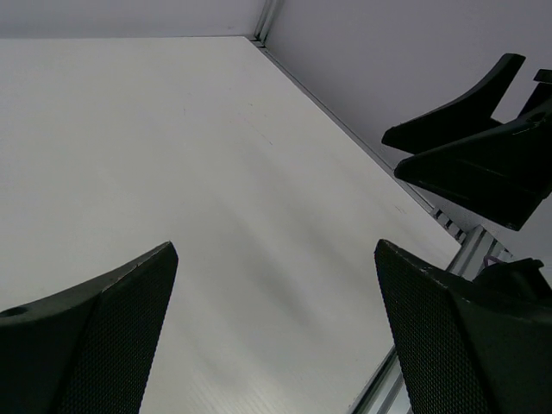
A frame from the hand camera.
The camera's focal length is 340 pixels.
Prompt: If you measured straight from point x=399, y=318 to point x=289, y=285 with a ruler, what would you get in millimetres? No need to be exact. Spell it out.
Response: Three hundred thirty-one millimetres.

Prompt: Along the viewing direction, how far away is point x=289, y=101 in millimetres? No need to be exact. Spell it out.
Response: Seven hundred thirty-nine millimetres.

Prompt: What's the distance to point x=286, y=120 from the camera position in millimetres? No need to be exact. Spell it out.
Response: Six hundred eighty-seven millimetres.

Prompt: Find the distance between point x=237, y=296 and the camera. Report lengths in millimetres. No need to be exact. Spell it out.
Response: Four hundred seven millimetres.

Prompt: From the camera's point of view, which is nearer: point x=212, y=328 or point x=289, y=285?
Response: Point x=212, y=328.

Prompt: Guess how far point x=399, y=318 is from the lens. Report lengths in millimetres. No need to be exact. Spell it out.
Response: One hundred twenty-four millimetres.

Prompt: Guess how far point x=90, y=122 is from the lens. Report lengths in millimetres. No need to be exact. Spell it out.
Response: Four hundred seventy-six millimetres.

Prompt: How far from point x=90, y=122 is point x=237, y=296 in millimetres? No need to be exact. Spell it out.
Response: Three hundred twenty-four millimetres.

